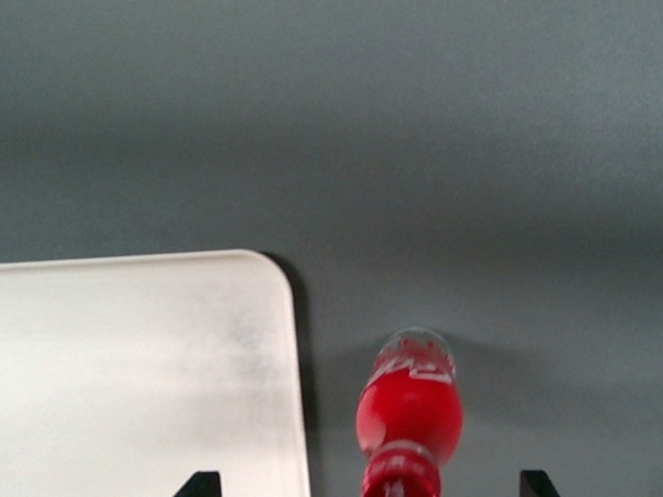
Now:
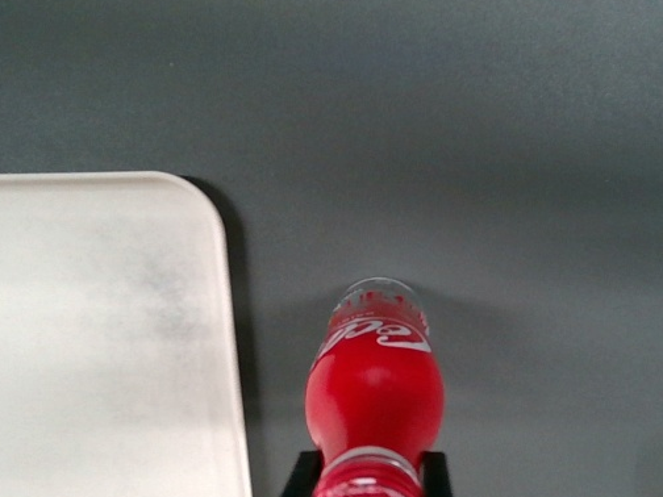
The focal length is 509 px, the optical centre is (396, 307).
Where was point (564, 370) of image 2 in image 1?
[577, 403]
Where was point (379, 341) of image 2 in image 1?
[410, 374]
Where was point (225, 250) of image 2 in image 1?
[292, 308]
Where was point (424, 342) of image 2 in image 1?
[446, 374]
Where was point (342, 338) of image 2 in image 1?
[383, 373]
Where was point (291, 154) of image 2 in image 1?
[343, 232]
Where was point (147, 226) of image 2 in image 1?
[233, 291]
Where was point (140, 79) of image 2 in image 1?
[230, 181]
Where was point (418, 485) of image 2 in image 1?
moved
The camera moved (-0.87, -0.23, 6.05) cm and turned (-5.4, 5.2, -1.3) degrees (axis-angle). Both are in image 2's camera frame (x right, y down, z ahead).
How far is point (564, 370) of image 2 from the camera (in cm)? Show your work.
Match in image 1: (577, 403)
Lens distortion: small
Corrected for the turn = (577, 403) rotated by (5.4, -5.2, 1.3) degrees = (523, 356)
Parallax in x = 523 - 564 = -41 px
Pixels from centre = 523 - 396 = 127 px
Depth = (focal length × move right - pixels from centre × move ahead) / parallax = (509 × (-0.87) - 127 × 6.05) / (-41) = (-442.83 - 768.35) / (-41) = -1211.18 / (-41) = 29.5 cm
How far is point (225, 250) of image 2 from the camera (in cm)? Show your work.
Match in image 1: (292, 308)
Lens distortion: small
Corrected for the turn = (292, 308) rotated by (5.4, -5.2, 1.3) degrees = (243, 256)
Parallax in x = 243 - 225 = 18 px
Pixels from centre = 243 - 396 = -153 px
Depth = (focal length × move right - pixels from centre × move ahead) / parallax = (509 × (-0.87) - (-153) × 6.05) / 18 = (-442.83 - (-925.65)) / 18 = 482.82 / 18 = 26.8 cm
